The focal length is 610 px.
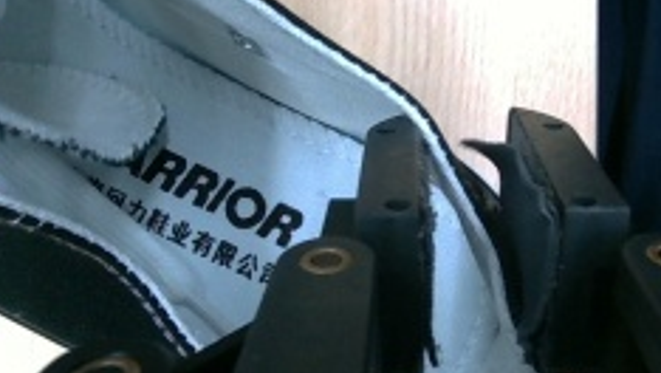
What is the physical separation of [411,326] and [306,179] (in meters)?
0.076

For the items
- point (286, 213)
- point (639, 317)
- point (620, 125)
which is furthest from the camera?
point (620, 125)

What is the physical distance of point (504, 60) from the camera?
158 mm

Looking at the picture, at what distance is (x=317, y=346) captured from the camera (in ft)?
0.212

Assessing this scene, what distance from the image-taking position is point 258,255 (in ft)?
0.501

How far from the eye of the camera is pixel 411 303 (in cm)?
8.4

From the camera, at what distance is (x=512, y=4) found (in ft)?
0.515

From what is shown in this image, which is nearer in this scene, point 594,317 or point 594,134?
point 594,317

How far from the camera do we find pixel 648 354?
6.5cm

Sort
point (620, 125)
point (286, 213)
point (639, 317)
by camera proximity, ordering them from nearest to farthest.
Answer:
1. point (639, 317)
2. point (286, 213)
3. point (620, 125)

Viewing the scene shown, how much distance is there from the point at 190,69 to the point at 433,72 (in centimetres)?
6.1

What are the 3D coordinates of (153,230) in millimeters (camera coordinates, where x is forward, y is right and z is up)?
(153, -41, -10)

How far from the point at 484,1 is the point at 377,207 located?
0.096 metres

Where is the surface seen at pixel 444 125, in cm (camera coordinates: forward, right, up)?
(16.0, 3.1, 1.6)

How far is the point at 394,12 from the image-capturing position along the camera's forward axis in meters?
0.160

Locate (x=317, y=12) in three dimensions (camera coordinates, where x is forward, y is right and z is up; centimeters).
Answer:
(16.1, -0.3, 4.5)

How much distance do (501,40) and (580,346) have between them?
9.8 centimetres

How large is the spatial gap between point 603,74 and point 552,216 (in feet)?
0.396

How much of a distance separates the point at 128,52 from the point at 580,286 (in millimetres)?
118

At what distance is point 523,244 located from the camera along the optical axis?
0.308 feet

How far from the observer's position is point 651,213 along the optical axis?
0.180 m

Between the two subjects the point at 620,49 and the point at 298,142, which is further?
the point at 620,49

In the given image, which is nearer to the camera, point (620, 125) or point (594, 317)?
point (594, 317)
